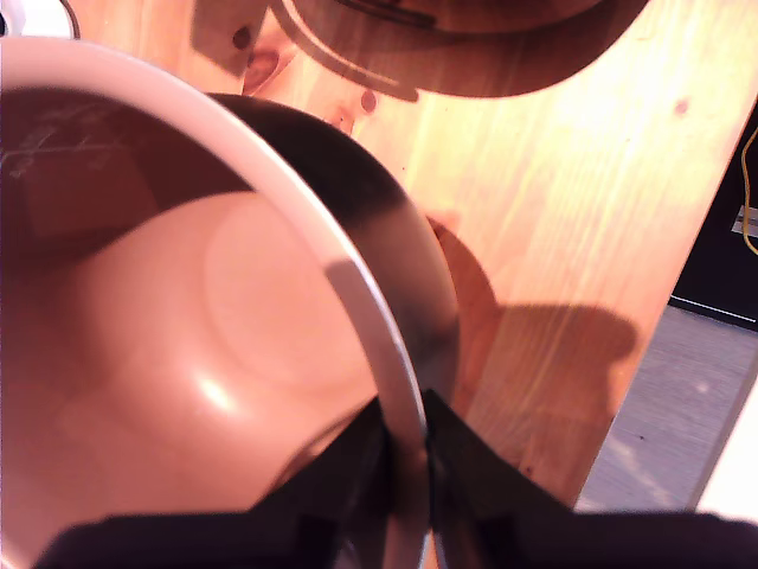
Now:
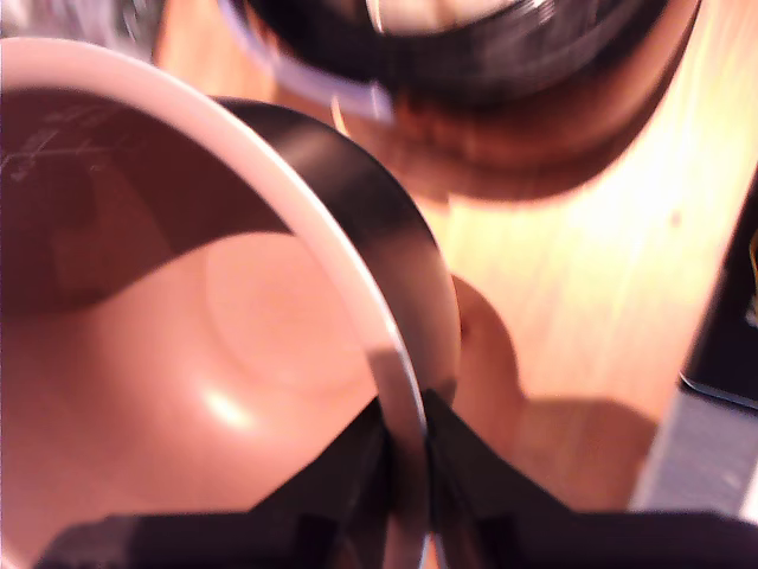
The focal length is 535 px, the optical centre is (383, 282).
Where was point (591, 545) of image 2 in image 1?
on the gripper
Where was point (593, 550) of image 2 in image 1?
on the gripper
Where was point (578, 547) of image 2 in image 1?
on the gripper
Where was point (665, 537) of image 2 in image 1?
on the gripper
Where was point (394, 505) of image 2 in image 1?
on the gripper
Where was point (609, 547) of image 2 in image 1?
on the gripper
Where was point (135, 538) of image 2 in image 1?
on the gripper
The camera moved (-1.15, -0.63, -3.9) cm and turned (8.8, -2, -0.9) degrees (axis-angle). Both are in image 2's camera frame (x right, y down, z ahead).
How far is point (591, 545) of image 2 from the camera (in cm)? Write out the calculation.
Same point in image 1: it moves with the camera, so can't triangulate
Depth: about 5.3 cm
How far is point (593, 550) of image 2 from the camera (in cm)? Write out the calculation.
Same point in image 1: it moves with the camera, so can't triangulate
Depth: about 5.2 cm
